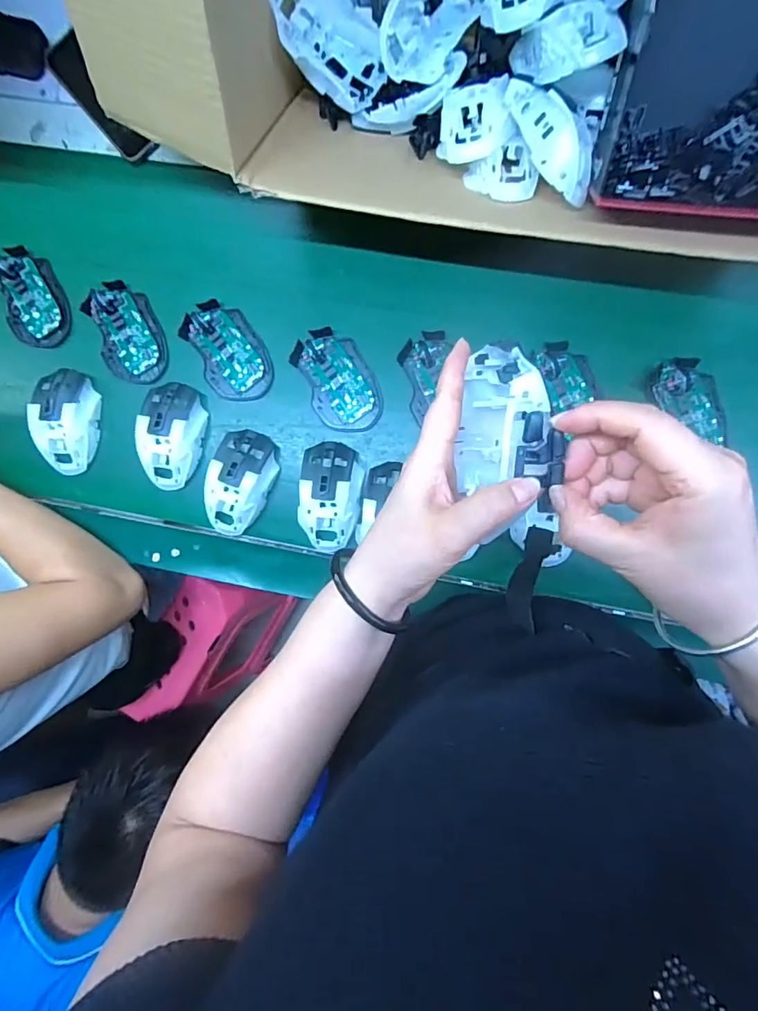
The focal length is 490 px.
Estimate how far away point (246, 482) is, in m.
0.523
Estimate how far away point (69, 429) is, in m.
0.539
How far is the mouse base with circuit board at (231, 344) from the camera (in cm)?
54.7
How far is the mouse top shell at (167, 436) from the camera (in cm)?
54.6
